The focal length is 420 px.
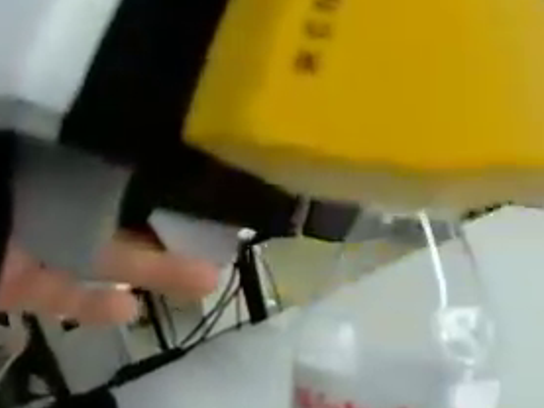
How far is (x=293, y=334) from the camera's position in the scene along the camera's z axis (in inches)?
20.97

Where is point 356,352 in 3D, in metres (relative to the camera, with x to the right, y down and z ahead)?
(0.018, 0.032, 0.084)

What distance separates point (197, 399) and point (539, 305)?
0.466 metres

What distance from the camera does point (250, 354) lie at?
50.3 cm

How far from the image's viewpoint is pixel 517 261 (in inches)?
24.54

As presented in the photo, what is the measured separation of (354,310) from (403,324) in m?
0.012

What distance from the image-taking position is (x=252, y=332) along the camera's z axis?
55.6 centimetres

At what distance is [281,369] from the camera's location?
1.495 ft

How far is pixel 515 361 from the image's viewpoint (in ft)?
1.207

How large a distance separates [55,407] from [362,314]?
464mm

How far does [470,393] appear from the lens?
0.248ft

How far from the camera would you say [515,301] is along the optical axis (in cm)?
49.3

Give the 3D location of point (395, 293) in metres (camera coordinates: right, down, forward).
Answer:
(0.028, 0.021, 0.090)

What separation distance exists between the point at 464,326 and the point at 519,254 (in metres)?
0.701

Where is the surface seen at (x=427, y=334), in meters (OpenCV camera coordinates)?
(0.033, 0.029, 0.082)

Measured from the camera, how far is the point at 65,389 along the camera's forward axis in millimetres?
1577
